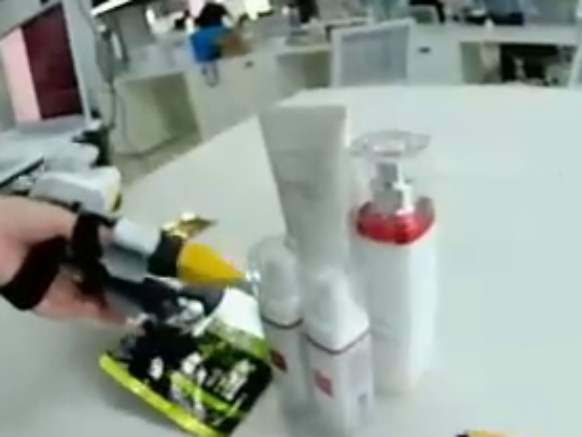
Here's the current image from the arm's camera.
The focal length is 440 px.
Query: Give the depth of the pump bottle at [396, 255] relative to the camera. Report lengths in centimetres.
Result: Roughly 22.7cm.
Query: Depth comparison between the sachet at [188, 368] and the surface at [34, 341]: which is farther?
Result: Looks like the surface at [34, 341].
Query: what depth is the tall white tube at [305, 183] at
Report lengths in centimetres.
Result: Somewhere near 24.4cm.
